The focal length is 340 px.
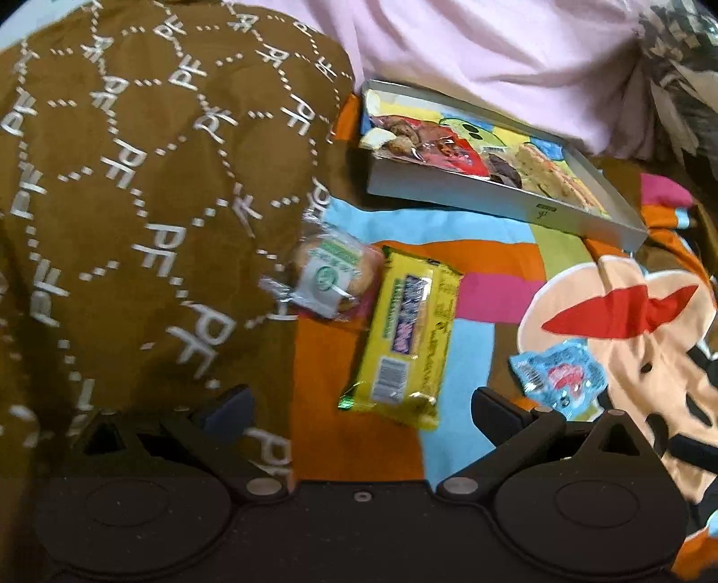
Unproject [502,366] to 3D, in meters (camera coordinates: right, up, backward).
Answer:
(0.099, -0.040, -0.221)

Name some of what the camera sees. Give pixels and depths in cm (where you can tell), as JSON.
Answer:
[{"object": "bedspread", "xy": [494, 269], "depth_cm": 24.6}, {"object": "grey tray", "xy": [507, 206], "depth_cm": 27.1}, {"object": "clear-wrapped round cake", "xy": [330, 276]}, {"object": "yellow packet", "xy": [406, 337], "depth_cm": 19.1}]

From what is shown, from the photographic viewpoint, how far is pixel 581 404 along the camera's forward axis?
211 mm

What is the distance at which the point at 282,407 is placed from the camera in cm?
16.1

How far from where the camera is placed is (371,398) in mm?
176

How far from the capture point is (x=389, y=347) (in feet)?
0.612

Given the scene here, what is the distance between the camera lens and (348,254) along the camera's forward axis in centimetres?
19.8

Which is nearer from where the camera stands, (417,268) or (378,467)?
(378,467)

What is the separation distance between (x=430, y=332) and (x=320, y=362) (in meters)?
0.066

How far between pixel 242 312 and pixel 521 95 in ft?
1.653

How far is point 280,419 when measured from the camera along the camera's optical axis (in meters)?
0.156

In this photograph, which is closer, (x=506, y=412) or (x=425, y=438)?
(x=506, y=412)

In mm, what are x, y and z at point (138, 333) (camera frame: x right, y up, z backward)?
(-106, -12, -133)

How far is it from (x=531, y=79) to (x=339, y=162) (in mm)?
368

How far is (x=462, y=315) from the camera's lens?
0.219 metres

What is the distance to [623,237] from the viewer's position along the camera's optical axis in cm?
29.3

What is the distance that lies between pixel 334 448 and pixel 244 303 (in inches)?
3.36

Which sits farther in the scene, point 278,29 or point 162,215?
point 278,29
